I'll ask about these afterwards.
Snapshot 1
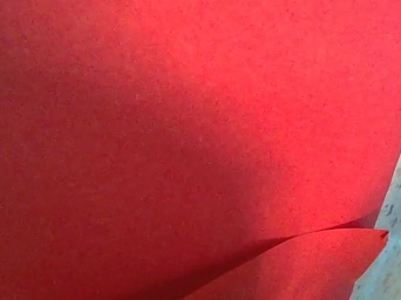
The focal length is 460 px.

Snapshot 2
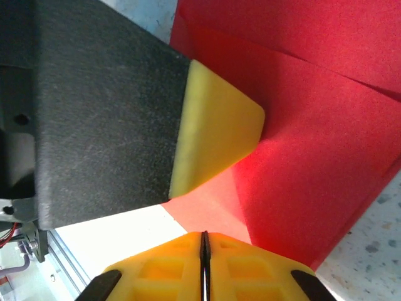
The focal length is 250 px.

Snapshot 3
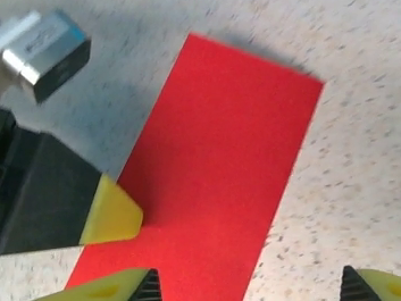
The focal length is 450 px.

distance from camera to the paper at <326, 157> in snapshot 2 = 7.7 cm.
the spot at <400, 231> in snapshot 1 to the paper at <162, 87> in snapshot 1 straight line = 9.6 cm.
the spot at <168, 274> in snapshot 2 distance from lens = 7.1 cm.
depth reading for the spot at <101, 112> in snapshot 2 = 5.2 cm.
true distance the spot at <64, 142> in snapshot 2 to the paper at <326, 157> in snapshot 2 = 7.3 cm.
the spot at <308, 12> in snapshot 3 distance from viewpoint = 29.2 cm.
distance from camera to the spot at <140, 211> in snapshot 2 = 15.6 cm.
